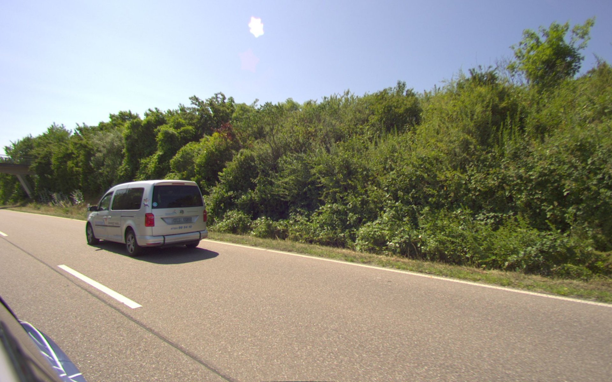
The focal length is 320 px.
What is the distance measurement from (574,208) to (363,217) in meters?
5.25

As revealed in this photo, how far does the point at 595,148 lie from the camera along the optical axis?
23.4ft

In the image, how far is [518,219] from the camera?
7660mm

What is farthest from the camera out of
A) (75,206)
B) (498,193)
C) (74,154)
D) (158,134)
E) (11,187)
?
(11,187)

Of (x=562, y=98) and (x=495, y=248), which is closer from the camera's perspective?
(x=495, y=248)

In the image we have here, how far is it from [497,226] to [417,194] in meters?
2.25

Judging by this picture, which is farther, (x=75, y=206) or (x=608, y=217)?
(x=75, y=206)

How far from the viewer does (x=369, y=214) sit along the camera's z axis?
10.4 meters

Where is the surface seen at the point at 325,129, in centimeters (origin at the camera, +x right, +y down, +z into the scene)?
(100, -247, 1331)

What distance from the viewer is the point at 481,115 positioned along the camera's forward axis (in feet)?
30.8

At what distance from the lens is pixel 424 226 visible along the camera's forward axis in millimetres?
8832

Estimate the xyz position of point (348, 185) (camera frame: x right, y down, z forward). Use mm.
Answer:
(1693, -167, 11431)

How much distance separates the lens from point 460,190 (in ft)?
29.1

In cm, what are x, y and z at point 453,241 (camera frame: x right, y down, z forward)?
(383, 127, 800)

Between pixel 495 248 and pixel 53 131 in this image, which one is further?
pixel 53 131

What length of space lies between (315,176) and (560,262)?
749cm

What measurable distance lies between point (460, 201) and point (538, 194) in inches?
71.1

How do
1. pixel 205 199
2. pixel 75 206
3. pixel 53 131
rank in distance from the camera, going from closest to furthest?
pixel 205 199 → pixel 75 206 → pixel 53 131

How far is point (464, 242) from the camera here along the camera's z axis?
297 inches

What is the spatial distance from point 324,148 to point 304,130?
146cm

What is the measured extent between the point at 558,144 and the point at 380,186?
474 cm

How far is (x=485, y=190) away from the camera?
8278 millimetres

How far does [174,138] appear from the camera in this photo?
2490 centimetres
